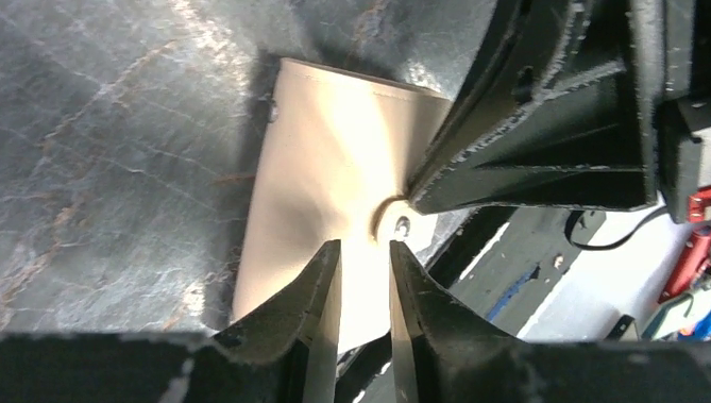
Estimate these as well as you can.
Find the depth of the point at [107, 357]. A rough figure will do. Reply in plain English.
Answer: Looks like 33 mm.
I want to know how far the point at [586, 99] is from the camera. A rough figure will do. Reply in plain English.
Answer: Around 121 mm.
The point at [423, 262] closer than the point at [689, 69]?
Answer: no
Which one's nearer, the point at [546, 353] or the point at [16, 255]? Reply in plain English.
Answer: The point at [546, 353], I think.
For this image, determine the depth of the point at [337, 386]. A rough figure will do. Reply in plain English.
Answer: Close to 240 mm.
